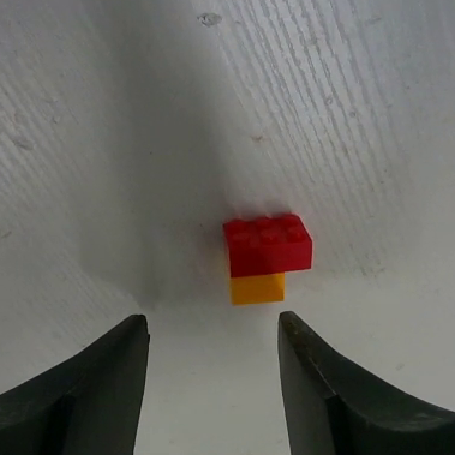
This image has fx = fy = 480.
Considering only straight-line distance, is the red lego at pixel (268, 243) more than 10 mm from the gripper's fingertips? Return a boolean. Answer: True
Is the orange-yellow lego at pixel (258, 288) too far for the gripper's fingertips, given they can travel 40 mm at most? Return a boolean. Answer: False
